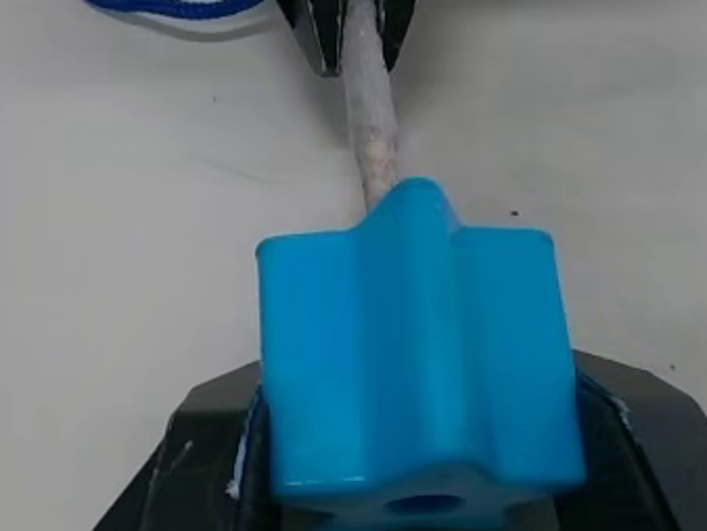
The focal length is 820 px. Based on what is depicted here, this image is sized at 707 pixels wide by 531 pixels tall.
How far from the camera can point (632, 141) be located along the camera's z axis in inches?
4.78

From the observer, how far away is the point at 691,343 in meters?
0.105

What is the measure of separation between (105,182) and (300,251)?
0.048 m

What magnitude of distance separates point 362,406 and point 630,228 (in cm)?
5.6

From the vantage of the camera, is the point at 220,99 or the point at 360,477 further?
the point at 220,99

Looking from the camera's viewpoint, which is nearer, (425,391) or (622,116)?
(425,391)

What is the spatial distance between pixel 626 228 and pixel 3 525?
8.9 centimetres

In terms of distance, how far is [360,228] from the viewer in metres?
0.084

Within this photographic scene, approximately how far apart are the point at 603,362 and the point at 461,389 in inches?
0.84

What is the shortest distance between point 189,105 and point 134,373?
45 mm

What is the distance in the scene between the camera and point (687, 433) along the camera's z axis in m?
0.070

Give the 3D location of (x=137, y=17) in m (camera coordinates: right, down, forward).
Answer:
(-0.036, -0.041, 0.138)

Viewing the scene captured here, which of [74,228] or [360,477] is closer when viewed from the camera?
[360,477]

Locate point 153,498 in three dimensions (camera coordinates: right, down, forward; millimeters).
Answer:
(-16, 19, 66)

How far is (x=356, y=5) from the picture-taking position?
0.106 meters

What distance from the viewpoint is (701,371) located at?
0.103 m

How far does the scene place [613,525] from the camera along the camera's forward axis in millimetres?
70

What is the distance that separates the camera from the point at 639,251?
11.2 cm

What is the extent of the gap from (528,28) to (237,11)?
47 millimetres

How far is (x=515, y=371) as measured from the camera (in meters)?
0.078

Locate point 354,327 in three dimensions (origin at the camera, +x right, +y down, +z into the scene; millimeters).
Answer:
(0, 6, 80)
